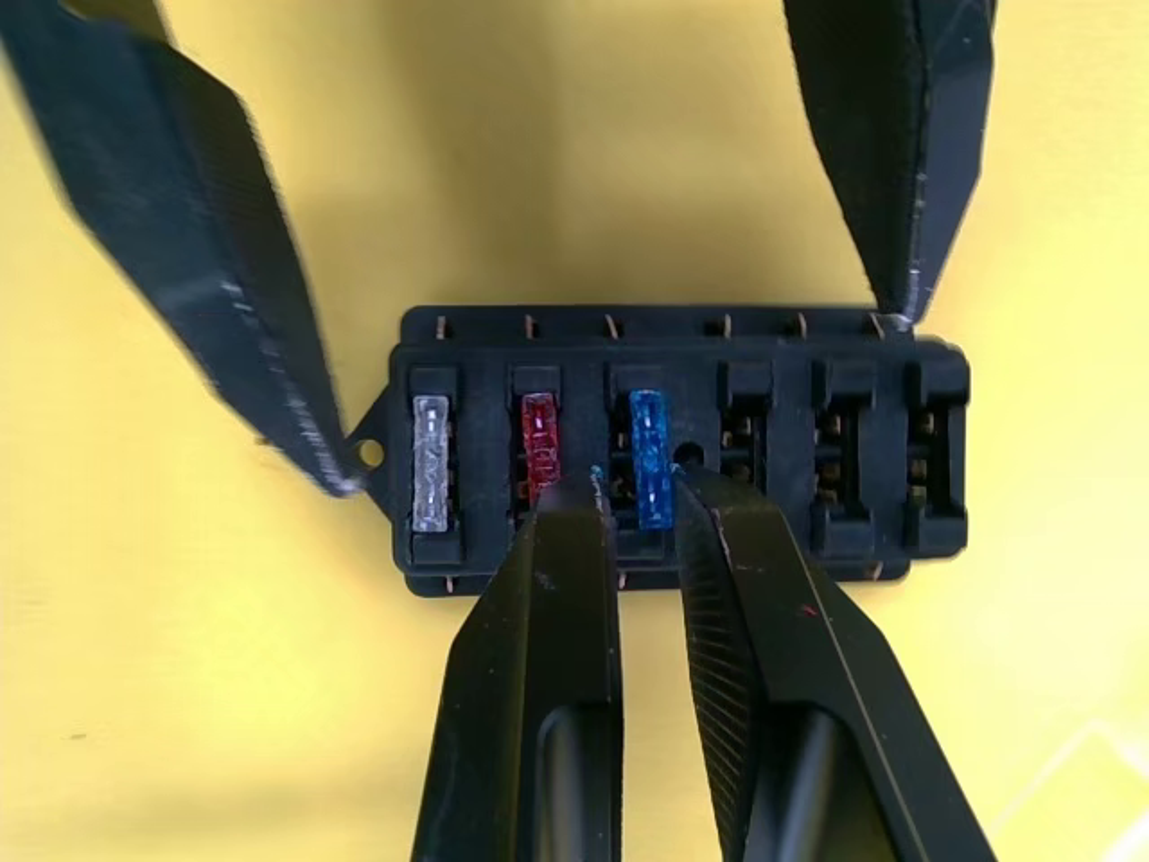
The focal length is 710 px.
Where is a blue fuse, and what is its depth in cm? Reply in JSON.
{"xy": [649, 404], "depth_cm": 11.2}
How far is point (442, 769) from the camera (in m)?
0.06
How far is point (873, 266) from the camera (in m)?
0.09
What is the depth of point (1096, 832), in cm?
14.6
